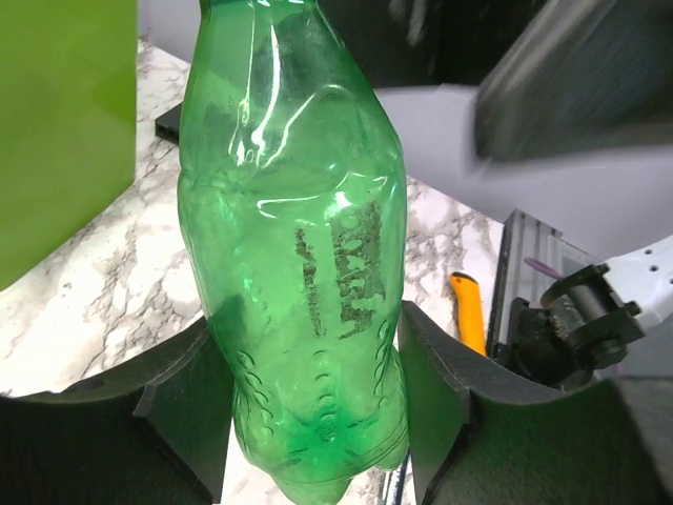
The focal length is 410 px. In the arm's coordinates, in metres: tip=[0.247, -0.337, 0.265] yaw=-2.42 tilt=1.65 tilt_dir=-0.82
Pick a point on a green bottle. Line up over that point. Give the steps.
Green bottle: pixel (292, 183)
Spot straight below the gripper: (321, 309)
Offset right in the image ≈ -0.023 m
Offset up in the image ≈ -0.013 m (as if seen from straight overhead; perspective puts the point's pixel above the landing spot)
Image right, in the arm's axes = (cos(yaw), sin(yaw)) = (cos(-2.42), sin(-2.42)) = (-0.751, -0.661)
Image up, in the arm's axes = (-sin(yaw), cos(yaw)) = (0.661, -0.751)
Move = offset right * image right + offset up * image up = -0.023 * (-0.751, -0.661) + (-0.013) * (0.661, -0.751) = (0.009, 0.025) m
Goal = tip + move = (0.247, -0.337) + (0.009, 0.025) = (0.256, -0.312) m
Length of the move = sqrt(0.009^2 + 0.025^2) = 0.027 m
Already lined up (within 0.02 m)? 0.027 >= 0.02, so no
